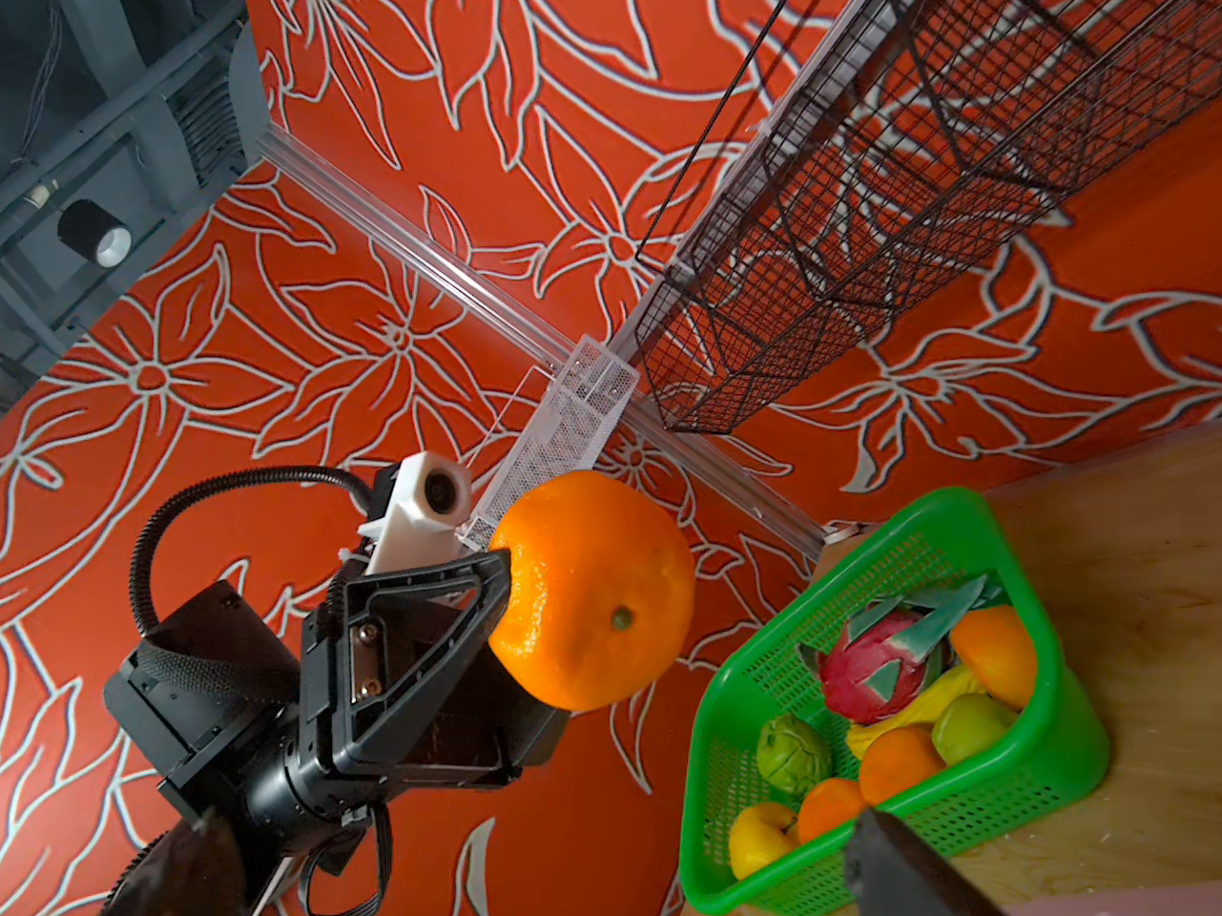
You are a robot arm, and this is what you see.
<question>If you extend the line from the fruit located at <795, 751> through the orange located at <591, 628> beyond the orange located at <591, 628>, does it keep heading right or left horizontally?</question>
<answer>left</answer>
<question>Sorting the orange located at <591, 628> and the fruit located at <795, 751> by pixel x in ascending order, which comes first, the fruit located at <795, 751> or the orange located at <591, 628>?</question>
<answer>the orange</answer>
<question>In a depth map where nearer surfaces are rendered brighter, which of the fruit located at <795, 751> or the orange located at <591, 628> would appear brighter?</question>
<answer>the orange</answer>
